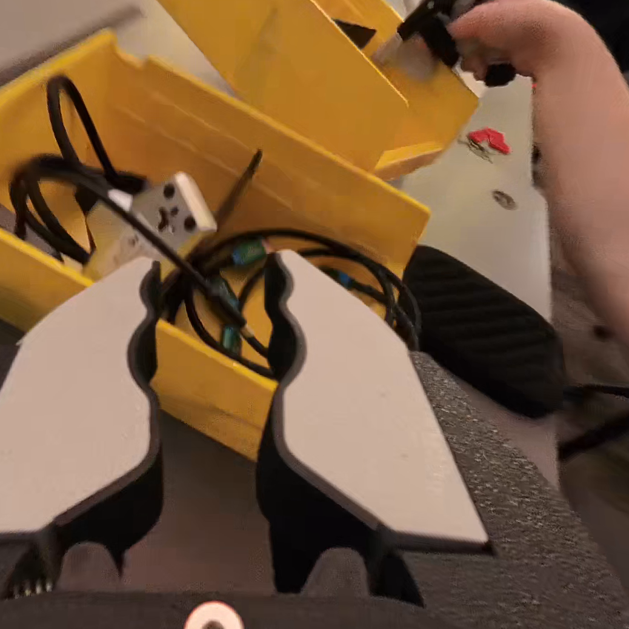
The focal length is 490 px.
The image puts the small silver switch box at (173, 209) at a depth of 24.0 centimetres.
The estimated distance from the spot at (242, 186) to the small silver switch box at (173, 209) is 14.4 centimetres.
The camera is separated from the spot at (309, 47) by 37.8 centimetres.
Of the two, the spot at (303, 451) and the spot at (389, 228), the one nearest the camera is the spot at (303, 451).
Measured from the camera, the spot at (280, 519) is 7.6 centimetres away.
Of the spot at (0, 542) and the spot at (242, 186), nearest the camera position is the spot at (0, 542).
